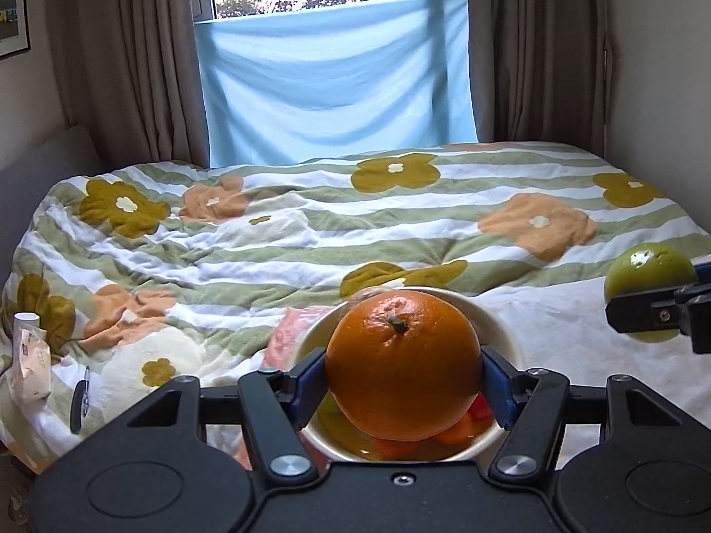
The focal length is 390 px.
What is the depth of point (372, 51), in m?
1.345
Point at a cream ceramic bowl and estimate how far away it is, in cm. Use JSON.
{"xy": [493, 334], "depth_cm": 33.7}
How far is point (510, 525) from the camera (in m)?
0.047
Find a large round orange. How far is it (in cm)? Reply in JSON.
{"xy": [404, 366], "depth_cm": 11.7}
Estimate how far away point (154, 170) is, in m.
1.191
